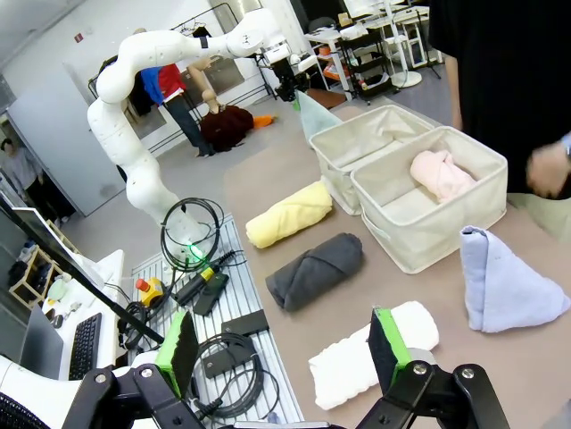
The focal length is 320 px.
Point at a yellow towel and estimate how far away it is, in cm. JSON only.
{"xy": [308, 206], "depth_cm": 77.4}
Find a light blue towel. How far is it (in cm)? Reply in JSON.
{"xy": [508, 295], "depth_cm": 39.7}
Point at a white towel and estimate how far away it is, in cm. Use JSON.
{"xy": [343, 373], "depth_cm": 45.0}
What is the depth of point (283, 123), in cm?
352.2
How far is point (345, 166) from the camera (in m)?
0.922
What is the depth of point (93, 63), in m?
3.303
